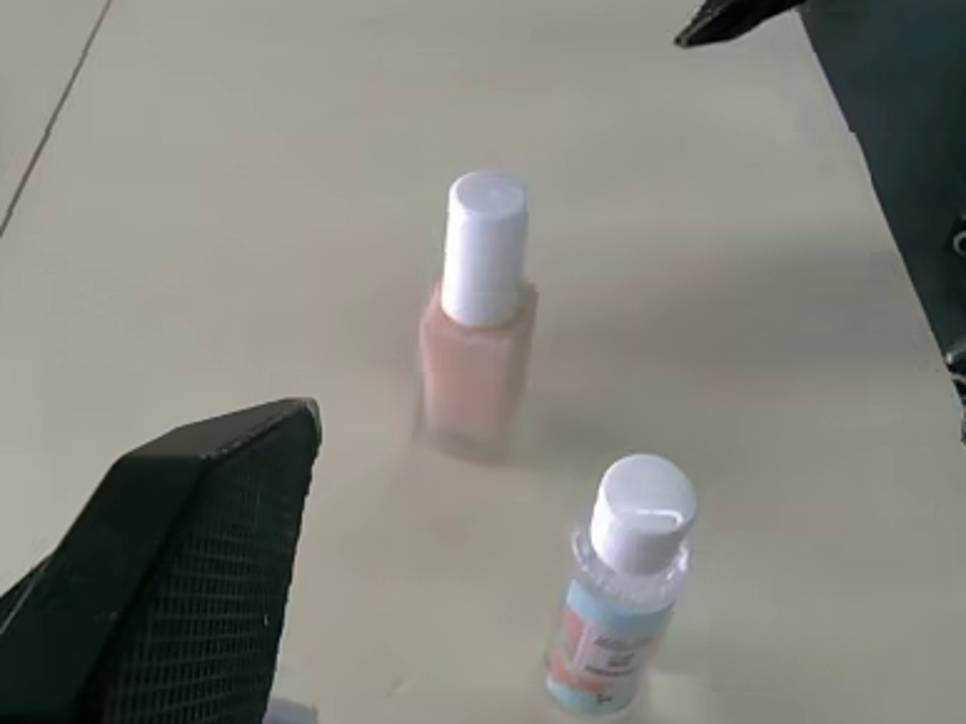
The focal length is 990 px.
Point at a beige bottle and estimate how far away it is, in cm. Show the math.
Location: (478, 325)
Opposite edges: (428, 306), (531, 321)
Apparent size = √((531 - 428)² + (321 - 306)²) = 104 px
Actual size ≈ 3.3 cm
Distance = focal length × actual size / apparent size = 990 × 3.3 / 104 = 31.4 cm
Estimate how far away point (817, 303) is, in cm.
41.6
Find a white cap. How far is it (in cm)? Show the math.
Location: (642, 518)
Opposite edges: (644, 455), (644, 572)
Apparent size = 572 - 455 = 117 px
Actual size ≈ 2.7 cm
Distance = focal length × actual size / apparent size = 990 × 2.7 / 117 = 22.8 cm
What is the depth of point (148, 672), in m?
0.063
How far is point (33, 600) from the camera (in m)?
0.063
